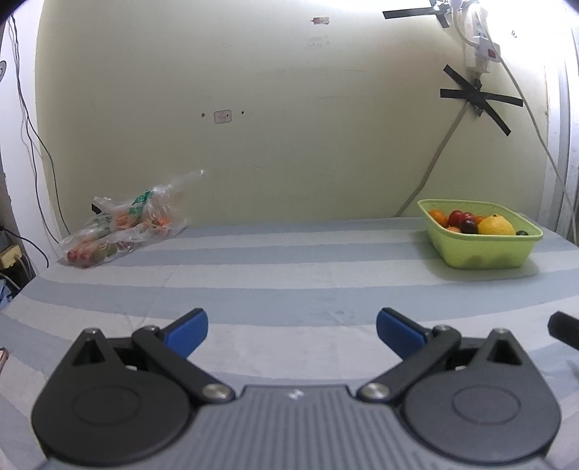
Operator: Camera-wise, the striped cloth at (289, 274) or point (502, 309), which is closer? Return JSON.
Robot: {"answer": "point (502, 309)"}
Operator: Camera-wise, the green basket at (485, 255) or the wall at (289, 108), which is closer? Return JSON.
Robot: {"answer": "green basket"}
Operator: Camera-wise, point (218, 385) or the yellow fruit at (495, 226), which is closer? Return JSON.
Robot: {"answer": "point (218, 385)"}
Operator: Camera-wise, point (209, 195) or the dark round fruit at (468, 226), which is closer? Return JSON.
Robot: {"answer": "dark round fruit at (468, 226)"}
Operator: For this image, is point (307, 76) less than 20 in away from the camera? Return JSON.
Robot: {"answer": true}
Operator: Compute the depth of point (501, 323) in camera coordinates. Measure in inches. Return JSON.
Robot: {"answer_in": 7.9}
